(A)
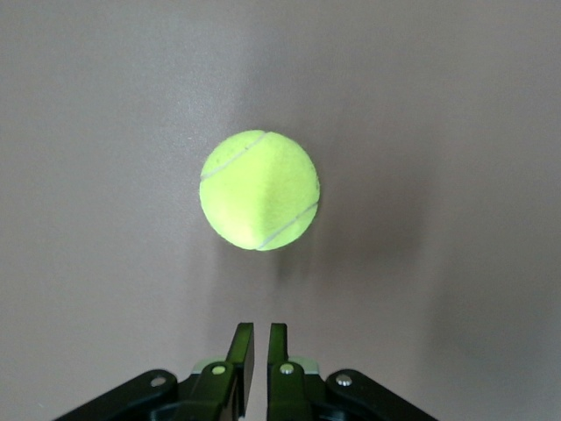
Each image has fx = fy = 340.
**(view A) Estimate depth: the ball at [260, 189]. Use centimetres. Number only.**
17.4

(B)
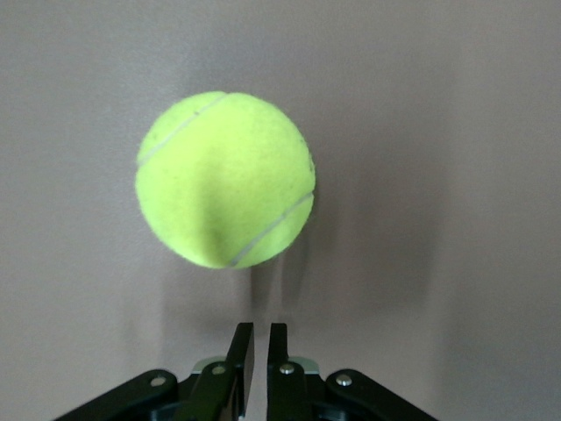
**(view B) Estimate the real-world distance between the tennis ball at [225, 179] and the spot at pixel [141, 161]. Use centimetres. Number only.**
3.2

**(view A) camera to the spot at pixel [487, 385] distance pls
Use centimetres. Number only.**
24.8

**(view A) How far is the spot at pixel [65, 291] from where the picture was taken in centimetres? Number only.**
22.0

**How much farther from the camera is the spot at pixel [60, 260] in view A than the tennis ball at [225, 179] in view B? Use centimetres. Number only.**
10.7

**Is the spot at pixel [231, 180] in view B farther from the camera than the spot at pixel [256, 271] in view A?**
no

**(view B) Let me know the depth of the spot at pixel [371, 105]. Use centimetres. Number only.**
15.7

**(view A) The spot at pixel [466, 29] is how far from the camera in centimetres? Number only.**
21.0

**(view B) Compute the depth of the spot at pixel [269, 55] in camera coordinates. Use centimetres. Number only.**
15.1

